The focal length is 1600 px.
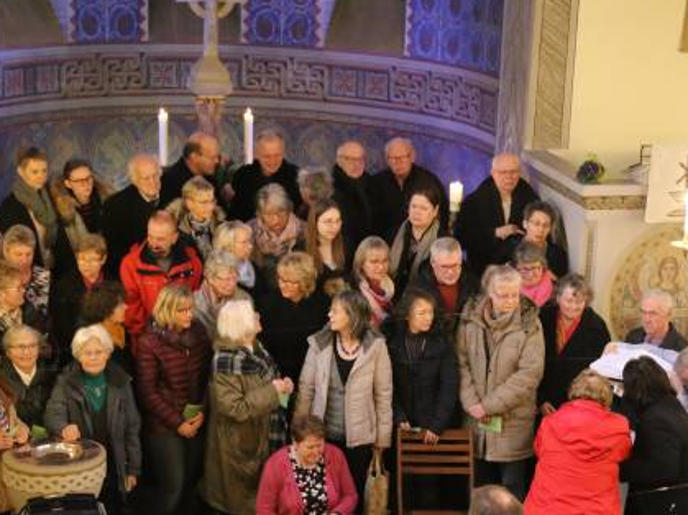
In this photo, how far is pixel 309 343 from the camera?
771 cm

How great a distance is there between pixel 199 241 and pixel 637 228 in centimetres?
251

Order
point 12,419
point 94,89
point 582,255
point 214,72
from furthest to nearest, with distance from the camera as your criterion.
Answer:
point 94,89
point 214,72
point 582,255
point 12,419

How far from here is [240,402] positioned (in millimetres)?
7506

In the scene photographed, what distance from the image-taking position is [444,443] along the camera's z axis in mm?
7951

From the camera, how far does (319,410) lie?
770cm

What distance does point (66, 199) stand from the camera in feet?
28.7

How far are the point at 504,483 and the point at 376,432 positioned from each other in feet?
2.44

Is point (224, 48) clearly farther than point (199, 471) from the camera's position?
Yes

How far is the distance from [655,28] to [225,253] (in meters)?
3.42

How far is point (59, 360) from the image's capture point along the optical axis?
25.9 ft

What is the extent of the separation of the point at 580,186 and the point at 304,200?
5.11 feet

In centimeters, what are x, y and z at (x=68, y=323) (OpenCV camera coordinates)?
(-135, 32, 787)

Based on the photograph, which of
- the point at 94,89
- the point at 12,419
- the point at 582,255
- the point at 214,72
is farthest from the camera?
the point at 94,89

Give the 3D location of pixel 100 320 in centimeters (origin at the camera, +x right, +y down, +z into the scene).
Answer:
(-113, 29, 747)

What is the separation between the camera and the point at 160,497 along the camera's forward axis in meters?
7.69

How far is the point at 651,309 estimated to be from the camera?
7.98 meters

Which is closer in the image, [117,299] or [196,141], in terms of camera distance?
[117,299]

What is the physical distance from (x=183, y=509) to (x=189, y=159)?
8.32ft

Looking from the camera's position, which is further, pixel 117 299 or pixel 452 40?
pixel 452 40

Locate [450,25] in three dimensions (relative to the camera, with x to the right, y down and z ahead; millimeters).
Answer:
(855, -1862, 12848)

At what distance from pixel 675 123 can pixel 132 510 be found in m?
4.21

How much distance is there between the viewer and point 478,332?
25.7 feet
